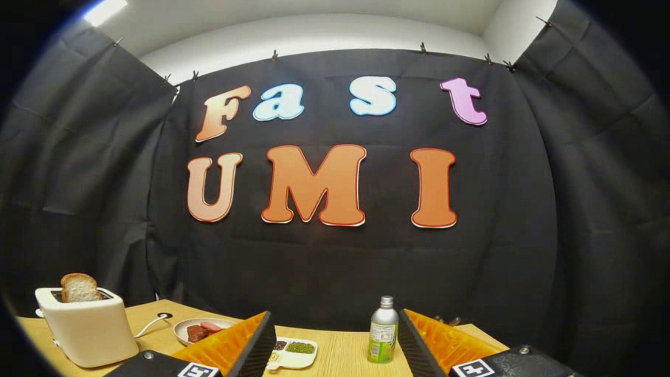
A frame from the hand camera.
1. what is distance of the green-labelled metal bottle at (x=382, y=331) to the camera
around 38.6 cm
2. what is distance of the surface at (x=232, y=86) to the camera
around 110.3 cm
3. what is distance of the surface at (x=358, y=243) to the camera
around 76.5 cm
